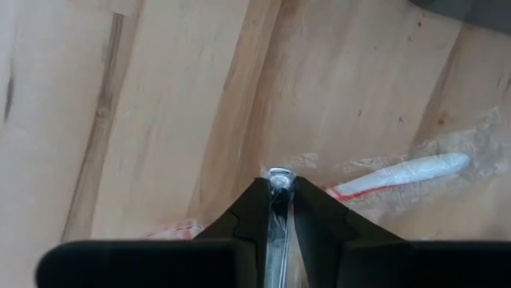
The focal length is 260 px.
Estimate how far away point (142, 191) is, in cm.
12.4
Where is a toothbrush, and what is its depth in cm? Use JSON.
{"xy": [429, 167], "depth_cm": 12.4}
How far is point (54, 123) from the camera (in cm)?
11.8
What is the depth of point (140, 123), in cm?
11.8
